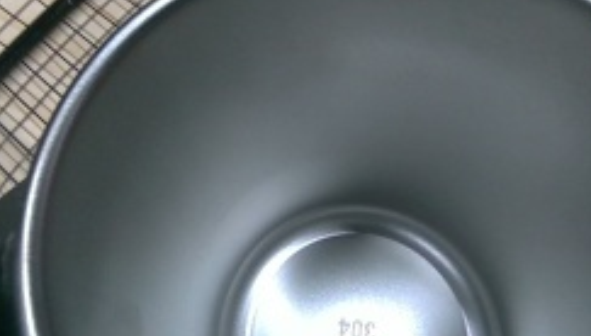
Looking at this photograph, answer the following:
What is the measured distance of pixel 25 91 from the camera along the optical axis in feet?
0.785

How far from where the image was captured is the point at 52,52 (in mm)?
243

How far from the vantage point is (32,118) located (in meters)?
0.236

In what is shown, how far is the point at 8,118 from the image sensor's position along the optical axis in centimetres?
23.8

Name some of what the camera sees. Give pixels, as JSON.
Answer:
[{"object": "steel cup", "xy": [414, 186]}]
